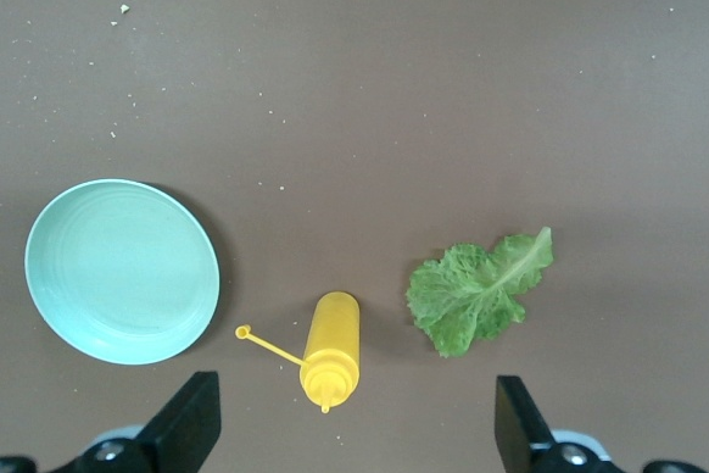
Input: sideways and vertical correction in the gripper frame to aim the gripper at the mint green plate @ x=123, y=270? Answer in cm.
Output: 27.4cm to the left; 3.9cm down
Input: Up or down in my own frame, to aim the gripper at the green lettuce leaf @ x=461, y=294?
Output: Down
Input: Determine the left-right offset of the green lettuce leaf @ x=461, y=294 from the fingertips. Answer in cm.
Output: 8.5cm to the right
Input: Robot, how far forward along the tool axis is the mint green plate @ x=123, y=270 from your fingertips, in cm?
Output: 33.7cm
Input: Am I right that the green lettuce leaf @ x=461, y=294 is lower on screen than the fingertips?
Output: No
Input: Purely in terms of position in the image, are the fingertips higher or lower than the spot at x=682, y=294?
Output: Lower
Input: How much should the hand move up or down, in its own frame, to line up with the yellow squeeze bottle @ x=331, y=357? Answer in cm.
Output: 7.8cm down
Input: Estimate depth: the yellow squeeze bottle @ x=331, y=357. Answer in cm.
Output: 37.3cm
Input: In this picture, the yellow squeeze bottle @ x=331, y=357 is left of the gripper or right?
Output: Left
